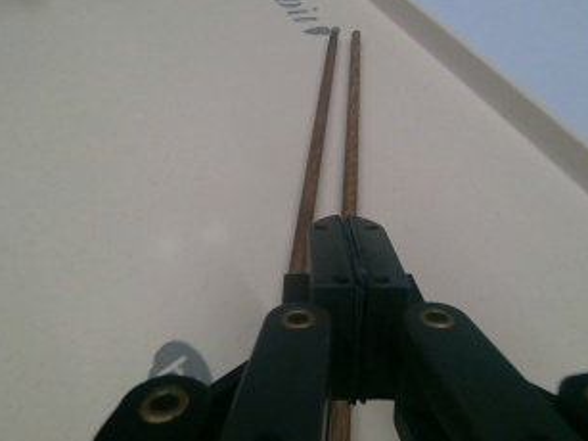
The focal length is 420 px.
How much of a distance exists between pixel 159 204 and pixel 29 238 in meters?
0.049

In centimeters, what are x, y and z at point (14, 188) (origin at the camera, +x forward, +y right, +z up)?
(17.2, -11.4, 1.3)

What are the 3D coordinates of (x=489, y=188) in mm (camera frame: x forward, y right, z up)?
(171, 82, 13)

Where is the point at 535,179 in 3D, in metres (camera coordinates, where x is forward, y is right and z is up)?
(0.173, 0.103, 0.017)

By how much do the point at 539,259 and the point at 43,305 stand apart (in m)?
0.180

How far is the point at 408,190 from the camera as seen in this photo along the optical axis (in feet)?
0.560

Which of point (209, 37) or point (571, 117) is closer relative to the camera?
point (571, 117)

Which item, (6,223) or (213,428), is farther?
(6,223)

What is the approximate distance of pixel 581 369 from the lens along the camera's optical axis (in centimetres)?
13.2

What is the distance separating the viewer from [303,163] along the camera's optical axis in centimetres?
17.9

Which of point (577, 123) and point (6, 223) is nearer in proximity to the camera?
point (6, 223)

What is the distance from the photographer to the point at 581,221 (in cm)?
16.2

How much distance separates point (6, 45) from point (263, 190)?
0.168 metres

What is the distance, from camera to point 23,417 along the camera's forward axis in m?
0.127

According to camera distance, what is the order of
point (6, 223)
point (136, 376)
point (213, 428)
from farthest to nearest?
point (6, 223) → point (136, 376) → point (213, 428)

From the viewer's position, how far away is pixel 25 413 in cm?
12.7

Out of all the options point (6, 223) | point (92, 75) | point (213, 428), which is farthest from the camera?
point (92, 75)

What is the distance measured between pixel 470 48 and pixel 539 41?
0.205 ft

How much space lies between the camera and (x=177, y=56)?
8.61 inches

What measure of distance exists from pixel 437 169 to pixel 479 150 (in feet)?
0.077

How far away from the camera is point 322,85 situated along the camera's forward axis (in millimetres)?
206

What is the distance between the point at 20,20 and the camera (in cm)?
23.5

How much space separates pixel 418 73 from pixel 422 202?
0.081 m
